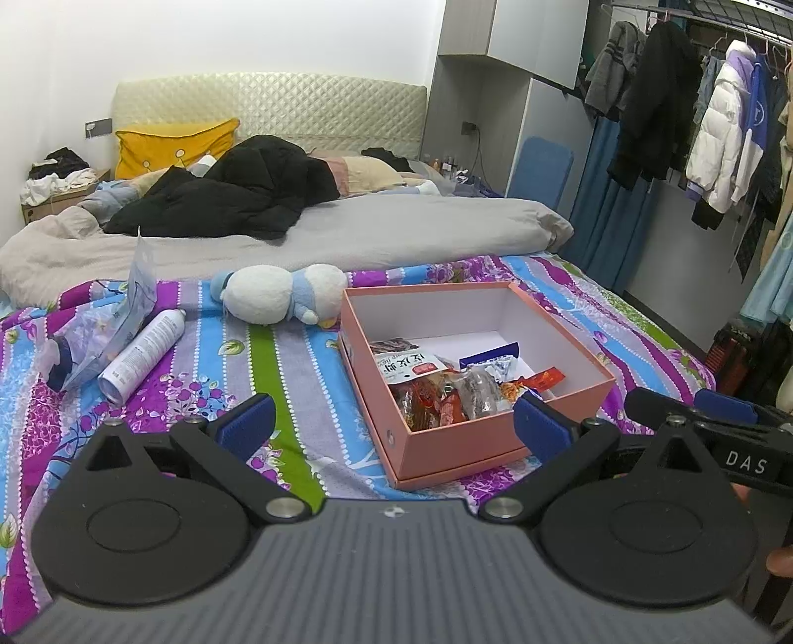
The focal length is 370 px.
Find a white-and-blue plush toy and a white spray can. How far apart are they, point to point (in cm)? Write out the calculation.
White-and-blue plush toy: pixel (257, 294), depth ≈ 61.3 cm
White spray can: pixel (122, 376), depth ≈ 44.1 cm
Gap across the image ≈ 21.3 cm
Depth gap = 61.3 − 44.1 = 17.2 cm
Distance = √(gap across the image² + depth gap²) = √(21.3² + 17.2²) = 27.4 cm
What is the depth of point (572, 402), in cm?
45.2
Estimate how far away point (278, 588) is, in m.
0.04
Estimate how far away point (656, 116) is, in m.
1.16
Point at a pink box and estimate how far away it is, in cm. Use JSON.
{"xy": [452, 320], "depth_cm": 71.3}
